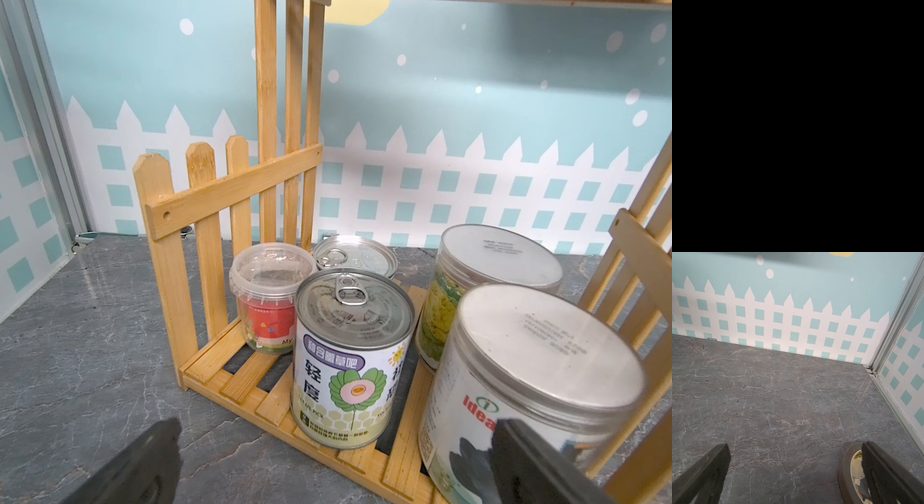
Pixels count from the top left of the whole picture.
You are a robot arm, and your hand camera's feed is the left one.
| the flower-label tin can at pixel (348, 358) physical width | 65 millimetres |
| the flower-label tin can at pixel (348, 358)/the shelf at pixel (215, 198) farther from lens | the shelf |
